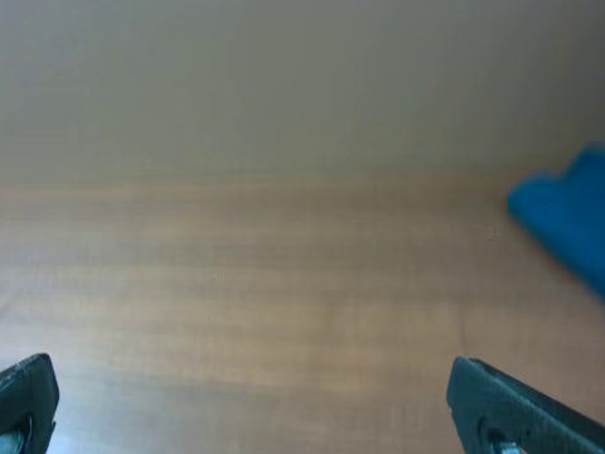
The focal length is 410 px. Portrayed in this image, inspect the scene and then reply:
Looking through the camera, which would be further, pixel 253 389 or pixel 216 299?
pixel 216 299

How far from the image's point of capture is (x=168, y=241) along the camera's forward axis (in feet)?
1.598

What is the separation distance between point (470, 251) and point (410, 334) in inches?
5.33

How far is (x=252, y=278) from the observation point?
0.412 m

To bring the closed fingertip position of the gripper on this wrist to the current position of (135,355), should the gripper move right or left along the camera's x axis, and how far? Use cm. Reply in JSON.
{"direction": "left", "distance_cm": 13.1}

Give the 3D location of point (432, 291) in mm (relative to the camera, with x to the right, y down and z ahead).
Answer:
(114, 57, 375)

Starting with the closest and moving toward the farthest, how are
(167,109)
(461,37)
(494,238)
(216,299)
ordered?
(216,299), (494,238), (461,37), (167,109)

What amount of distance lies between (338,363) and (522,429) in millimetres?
247

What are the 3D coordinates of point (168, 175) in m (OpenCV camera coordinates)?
(-0.219, -0.083, 0.648)

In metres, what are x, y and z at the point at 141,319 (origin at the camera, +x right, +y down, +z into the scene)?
(-0.150, 0.086, 0.368)

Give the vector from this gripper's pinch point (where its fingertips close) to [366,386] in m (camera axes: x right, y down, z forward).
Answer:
(0.054, 0.078, 0.199)

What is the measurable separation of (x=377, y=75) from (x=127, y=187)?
16.38 inches

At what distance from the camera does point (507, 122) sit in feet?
1.818

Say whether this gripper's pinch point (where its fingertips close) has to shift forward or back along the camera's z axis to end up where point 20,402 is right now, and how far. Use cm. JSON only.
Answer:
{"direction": "back", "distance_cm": 2.0}

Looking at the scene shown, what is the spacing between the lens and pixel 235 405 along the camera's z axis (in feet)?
0.938

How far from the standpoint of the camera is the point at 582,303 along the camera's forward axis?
1.153ft

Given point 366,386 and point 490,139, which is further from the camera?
point 490,139

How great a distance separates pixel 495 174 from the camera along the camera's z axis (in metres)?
0.566

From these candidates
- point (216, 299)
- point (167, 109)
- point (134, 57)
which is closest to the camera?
point (216, 299)

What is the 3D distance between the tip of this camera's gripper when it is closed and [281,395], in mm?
214

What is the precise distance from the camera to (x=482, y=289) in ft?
1.227

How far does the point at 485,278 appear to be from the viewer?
1.271 ft

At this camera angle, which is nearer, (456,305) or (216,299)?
(456,305)

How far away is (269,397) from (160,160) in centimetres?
46.0

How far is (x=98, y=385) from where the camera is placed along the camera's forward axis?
306 millimetres

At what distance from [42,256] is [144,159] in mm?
226

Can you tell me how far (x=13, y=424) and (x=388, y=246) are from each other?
1.298 feet
